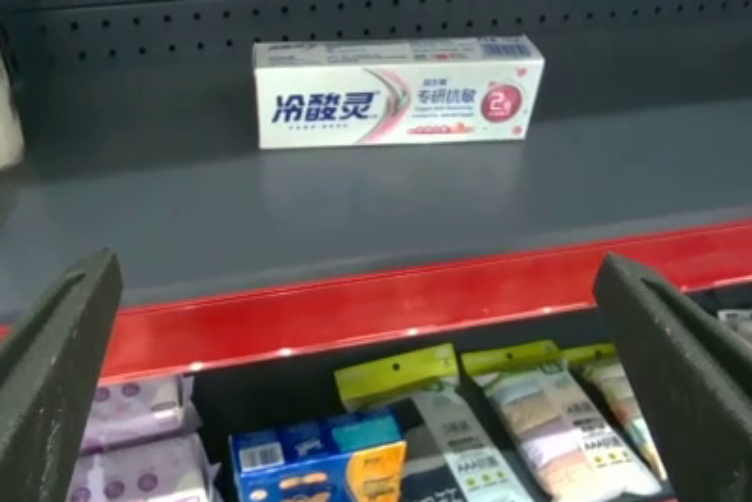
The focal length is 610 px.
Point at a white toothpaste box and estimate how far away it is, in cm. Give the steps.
Pixel: (400, 93)
Endpoints: (257, 96), (538, 89)
Apparent span = √((538 − 257)² + (96 − 89)²) = 281 px
True span ≈ 19.3 cm
Distance = focal length × true span / apparent span = 610 × 19.3 / 281 = 41.9 cm
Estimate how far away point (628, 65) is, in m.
0.543
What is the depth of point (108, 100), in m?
0.500
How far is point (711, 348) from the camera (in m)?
0.098
